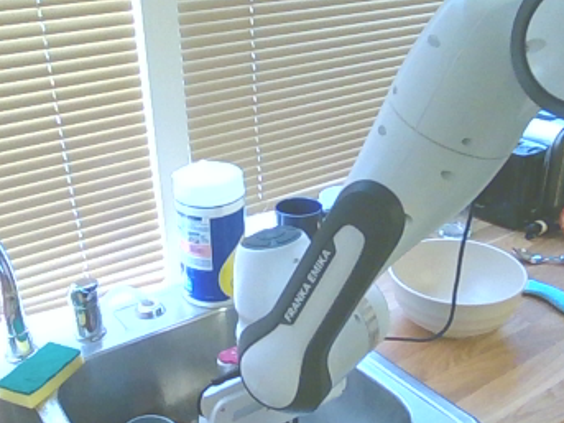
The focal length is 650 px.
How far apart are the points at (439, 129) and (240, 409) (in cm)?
42.2
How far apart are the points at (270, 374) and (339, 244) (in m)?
0.146
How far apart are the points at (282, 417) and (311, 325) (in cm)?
27.5
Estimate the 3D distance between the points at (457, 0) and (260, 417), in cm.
51.6
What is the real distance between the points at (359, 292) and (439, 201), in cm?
9.8
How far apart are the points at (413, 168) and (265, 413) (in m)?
0.398
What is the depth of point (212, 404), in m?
0.734
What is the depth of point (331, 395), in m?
0.827
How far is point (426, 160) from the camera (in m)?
0.498
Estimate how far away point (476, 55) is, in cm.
45.1
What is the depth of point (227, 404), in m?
0.735
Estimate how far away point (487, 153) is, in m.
0.500
